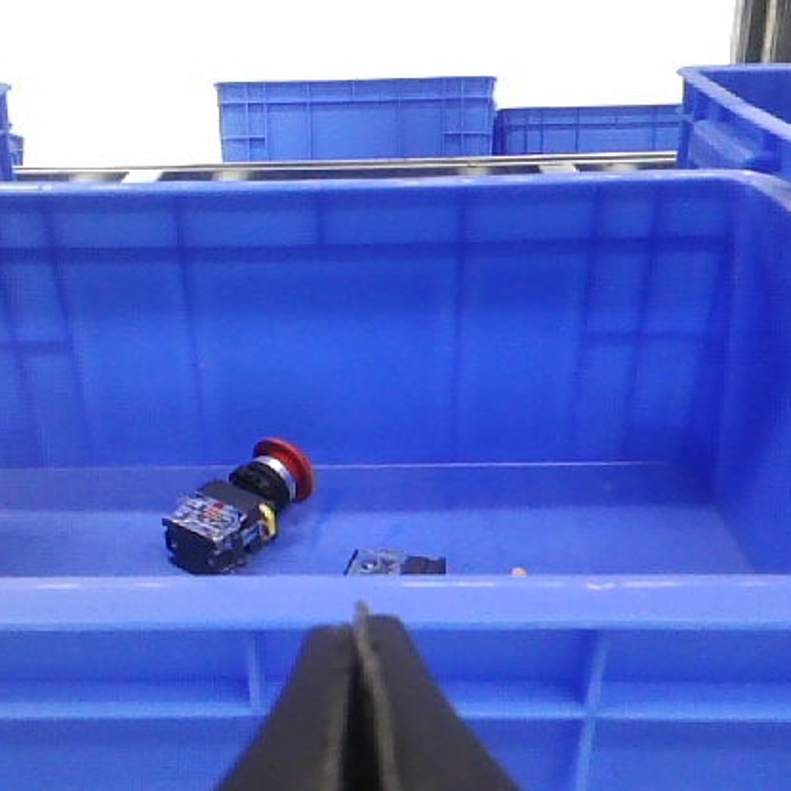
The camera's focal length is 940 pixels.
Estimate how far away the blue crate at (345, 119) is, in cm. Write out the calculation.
Actual size ≈ 42.3 cm
Edge pixels: (222, 122), (495, 115)
Apparent size = √((495 − 222)² + (122 − 115)²) = 273 px
Depth = focal length × actual size / apparent size = 940 × 42.3 / 273 = 145.6 cm
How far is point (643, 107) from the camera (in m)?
1.764
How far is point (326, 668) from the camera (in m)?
0.099
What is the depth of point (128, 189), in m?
0.456
